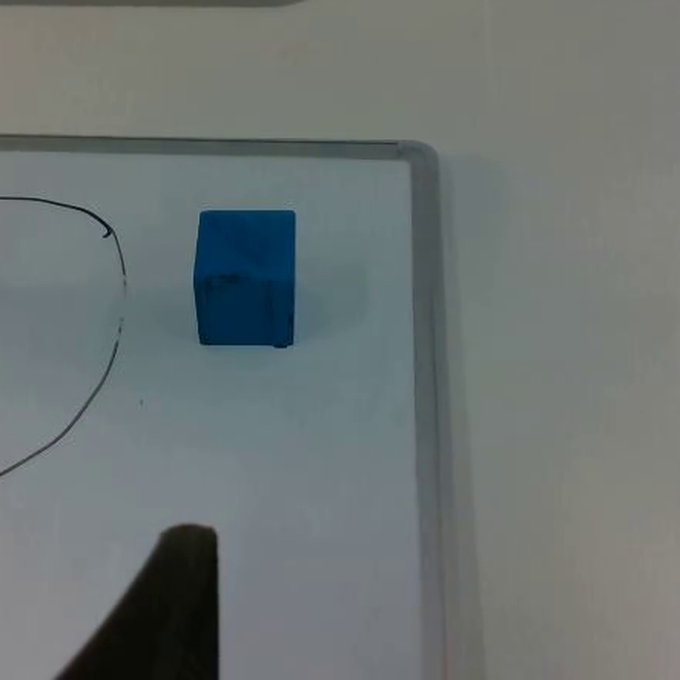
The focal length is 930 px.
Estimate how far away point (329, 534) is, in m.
0.411
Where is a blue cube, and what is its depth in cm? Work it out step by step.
Pixel: (247, 249)
Edge pixels: (243, 343), (245, 210)
Size in the image = √((245 − 243)² + (343 − 210)²) = 133 px
Real size ≈ 6.8 cm
Distance from the camera = focal length × real size ÷ size in the image = 930 × 6.8 ÷ 133 = 47.5 cm
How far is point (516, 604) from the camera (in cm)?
39.0
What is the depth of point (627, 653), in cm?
37.5
